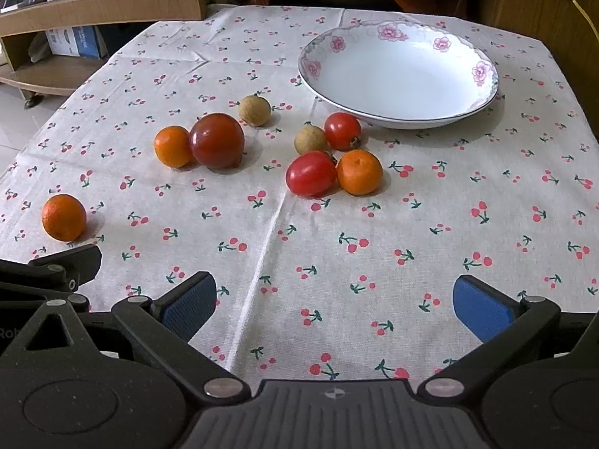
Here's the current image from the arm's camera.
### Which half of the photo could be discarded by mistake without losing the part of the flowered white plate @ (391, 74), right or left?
left

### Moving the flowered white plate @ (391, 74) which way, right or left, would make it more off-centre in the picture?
right

